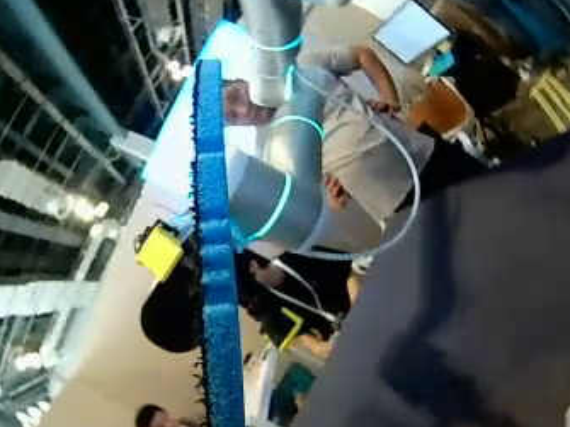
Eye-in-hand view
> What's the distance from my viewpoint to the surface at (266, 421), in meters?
1.428 meters
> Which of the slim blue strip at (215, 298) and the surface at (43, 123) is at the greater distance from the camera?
the surface at (43, 123)
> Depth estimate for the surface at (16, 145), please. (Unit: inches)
172.5 inches
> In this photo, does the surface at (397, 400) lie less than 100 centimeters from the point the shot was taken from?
yes
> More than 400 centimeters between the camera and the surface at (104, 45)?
yes
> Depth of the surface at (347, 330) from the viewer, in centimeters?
91.3 centimeters
